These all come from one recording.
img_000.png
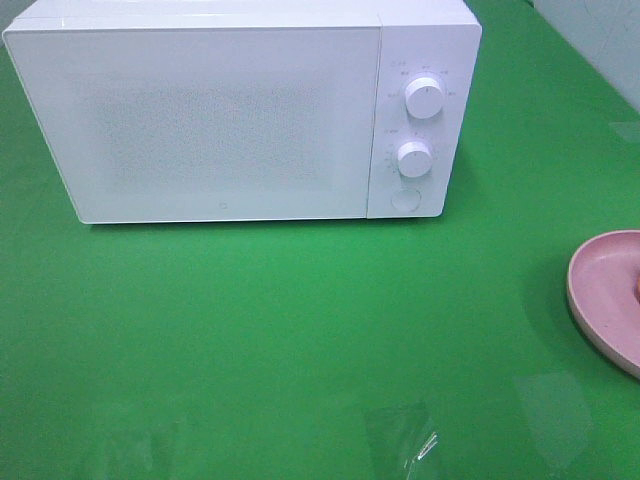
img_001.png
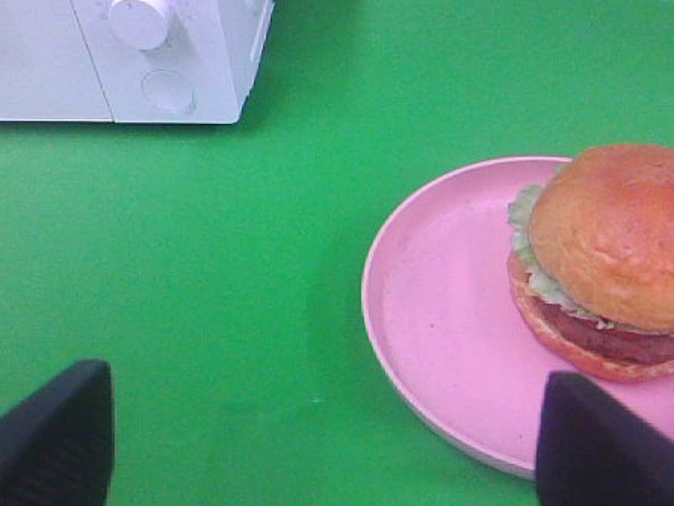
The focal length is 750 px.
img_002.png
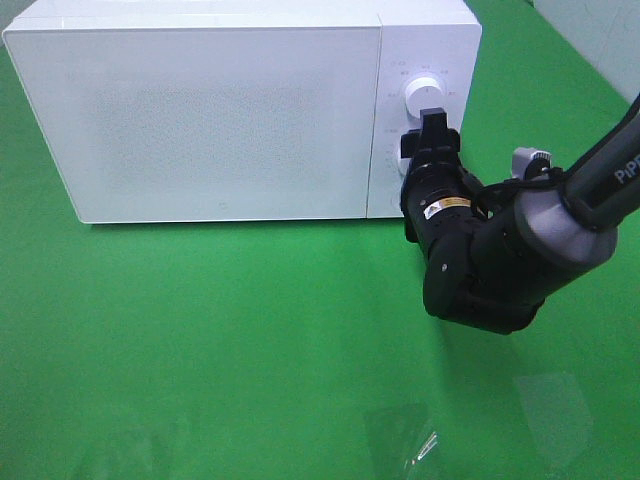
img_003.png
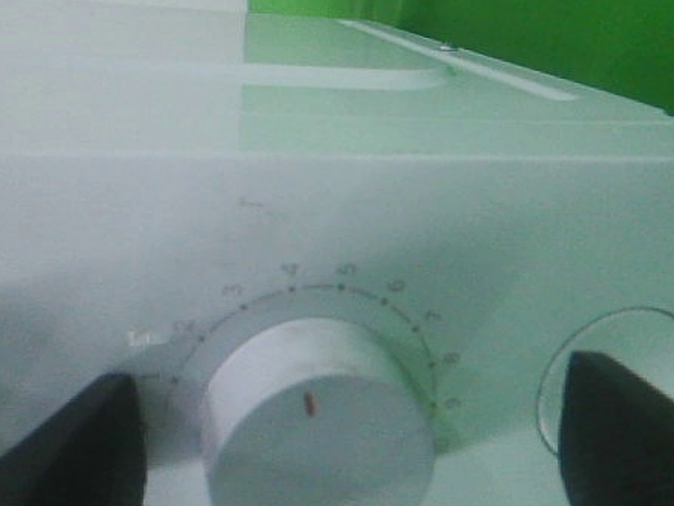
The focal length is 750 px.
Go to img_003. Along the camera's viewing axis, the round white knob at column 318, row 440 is 119 mm out.
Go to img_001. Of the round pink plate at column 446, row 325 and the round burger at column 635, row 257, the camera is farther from the round pink plate.
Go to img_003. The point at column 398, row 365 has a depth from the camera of 129 mm.
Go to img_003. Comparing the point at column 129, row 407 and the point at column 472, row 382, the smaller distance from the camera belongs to the point at column 129, row 407.
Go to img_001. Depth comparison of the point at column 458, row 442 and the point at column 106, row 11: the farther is the point at column 106, row 11.
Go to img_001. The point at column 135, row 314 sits 453 mm from the camera.
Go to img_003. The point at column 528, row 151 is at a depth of 132 mm.
